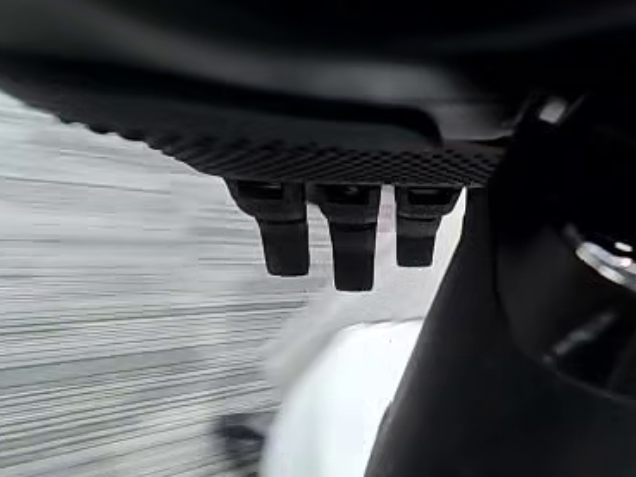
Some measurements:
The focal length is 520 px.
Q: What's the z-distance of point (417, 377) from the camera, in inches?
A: Around 3.3 in.
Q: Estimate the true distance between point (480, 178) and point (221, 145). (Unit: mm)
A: My estimate is 38 mm.
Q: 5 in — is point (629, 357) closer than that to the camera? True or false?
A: True.
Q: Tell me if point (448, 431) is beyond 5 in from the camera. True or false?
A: False.
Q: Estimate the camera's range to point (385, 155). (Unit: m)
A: The camera is 0.076 m from point (385, 155).
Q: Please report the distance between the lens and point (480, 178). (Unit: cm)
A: It's 7.9 cm away.
